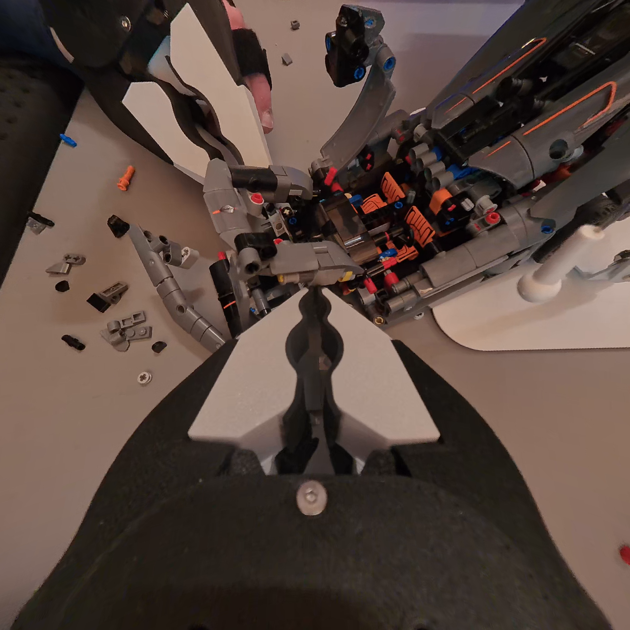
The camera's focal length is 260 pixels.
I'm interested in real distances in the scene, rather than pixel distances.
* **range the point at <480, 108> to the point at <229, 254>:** 7 inches
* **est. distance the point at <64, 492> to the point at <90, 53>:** 10 inches
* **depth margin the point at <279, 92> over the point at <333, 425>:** 8 inches
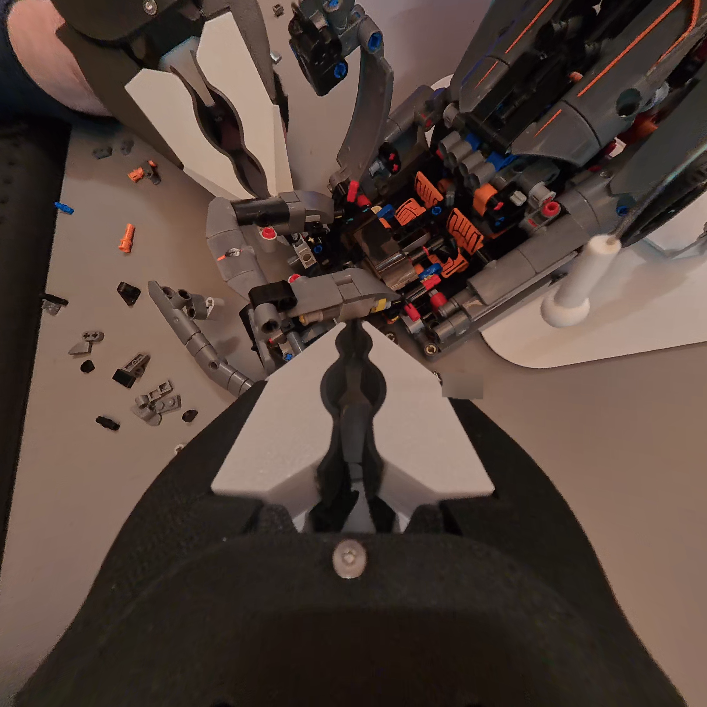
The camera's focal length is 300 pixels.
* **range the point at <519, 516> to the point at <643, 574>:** 5 inches
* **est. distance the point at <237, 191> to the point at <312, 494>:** 6 inches
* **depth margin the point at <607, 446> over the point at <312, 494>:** 3 inches
